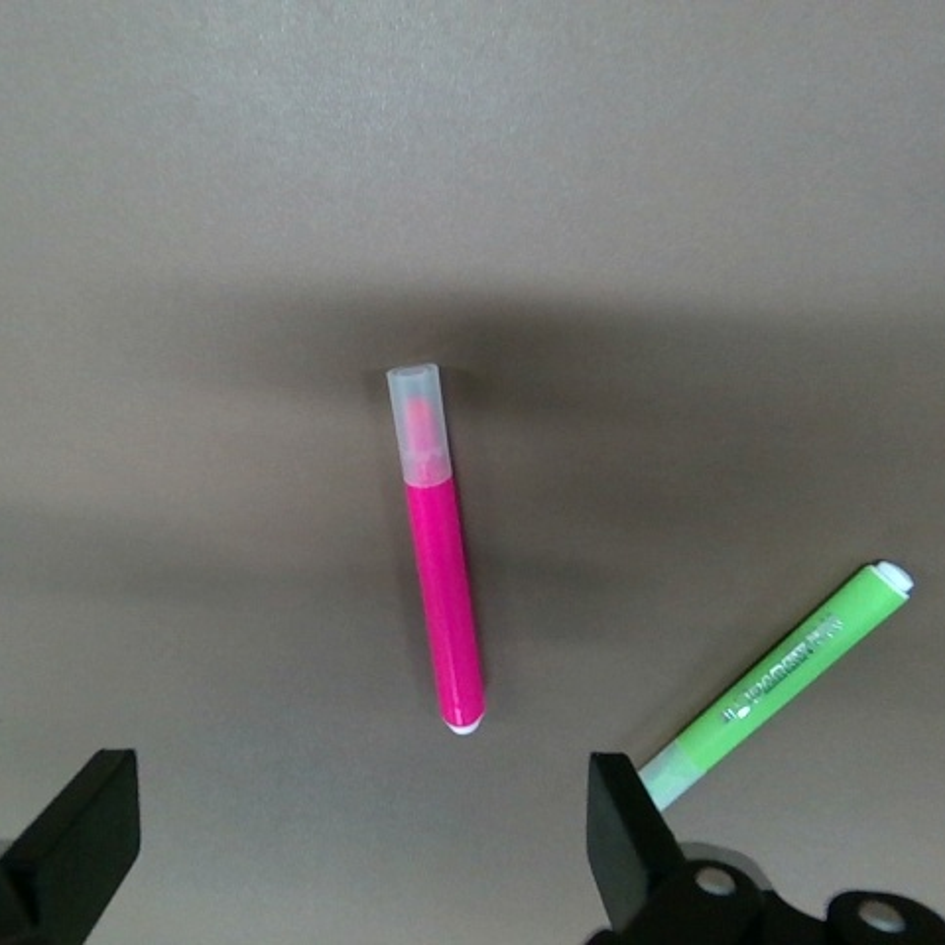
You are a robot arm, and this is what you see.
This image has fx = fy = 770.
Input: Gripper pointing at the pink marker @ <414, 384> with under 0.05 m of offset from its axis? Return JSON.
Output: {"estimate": false}
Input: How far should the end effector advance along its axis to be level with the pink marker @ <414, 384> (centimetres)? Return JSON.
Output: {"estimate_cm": 7.2}
